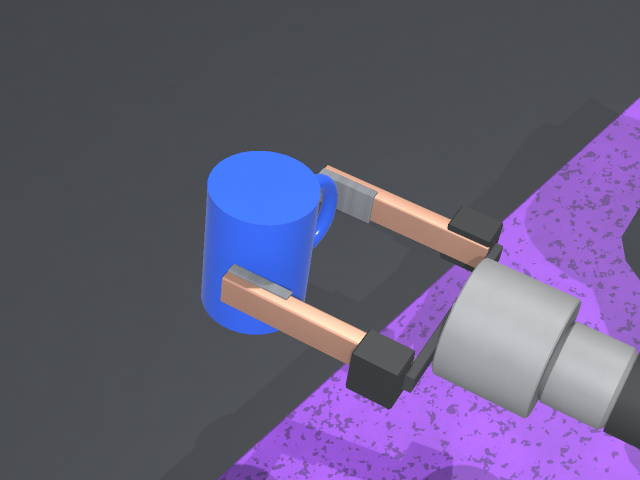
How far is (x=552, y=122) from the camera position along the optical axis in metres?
1.83

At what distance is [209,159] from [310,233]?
1239 mm

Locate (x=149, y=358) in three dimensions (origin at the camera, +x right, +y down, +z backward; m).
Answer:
(-0.249, 0.173, -1.657)

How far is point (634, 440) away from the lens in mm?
612

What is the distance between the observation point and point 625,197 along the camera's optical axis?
88.7 centimetres

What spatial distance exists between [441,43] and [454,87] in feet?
0.36

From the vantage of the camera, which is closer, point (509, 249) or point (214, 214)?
point (214, 214)

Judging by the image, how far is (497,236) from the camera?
69.8 cm

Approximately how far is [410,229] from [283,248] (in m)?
0.10

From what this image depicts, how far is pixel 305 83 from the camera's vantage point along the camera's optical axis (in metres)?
1.95

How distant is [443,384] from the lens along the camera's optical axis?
0.81 metres

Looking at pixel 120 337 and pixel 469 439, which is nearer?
pixel 469 439

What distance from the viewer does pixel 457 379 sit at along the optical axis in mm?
637

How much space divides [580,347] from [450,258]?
0.392 ft

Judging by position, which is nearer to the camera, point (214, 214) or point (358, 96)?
point (214, 214)

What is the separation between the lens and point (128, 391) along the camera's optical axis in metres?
1.63

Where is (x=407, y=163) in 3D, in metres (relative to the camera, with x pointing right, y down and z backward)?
(0.140, -0.123, -1.816)
